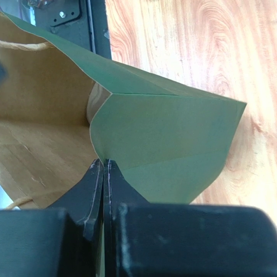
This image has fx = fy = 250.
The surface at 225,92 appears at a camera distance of three hundred eighty-eight millimetres.
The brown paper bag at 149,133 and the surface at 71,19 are three hundred ninety-eight millimetres apart.
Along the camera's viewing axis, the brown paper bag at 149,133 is one hundred sixty-two millimetres out.
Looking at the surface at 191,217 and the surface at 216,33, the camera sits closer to the surface at 191,217.
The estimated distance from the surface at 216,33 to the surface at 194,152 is two hundred fifty-three millimetres.
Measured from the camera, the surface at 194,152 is two hundred twenty-one millimetres away.
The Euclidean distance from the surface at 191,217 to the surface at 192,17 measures four hundred twenty-nine millimetres.
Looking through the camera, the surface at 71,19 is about four hundred sixty-one millimetres away.
